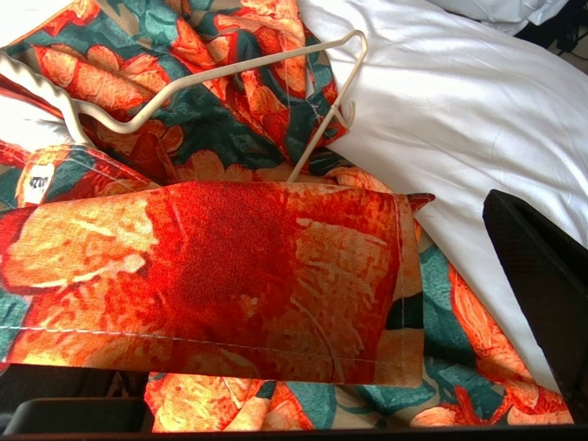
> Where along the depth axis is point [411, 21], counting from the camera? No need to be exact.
It's 36 cm away.
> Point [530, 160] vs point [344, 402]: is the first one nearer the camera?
nope
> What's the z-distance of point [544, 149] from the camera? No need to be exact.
About 32 cm from the camera.
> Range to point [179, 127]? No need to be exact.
Close to 28 cm.
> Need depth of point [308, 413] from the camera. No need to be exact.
The camera is 21 cm from point [308, 413].
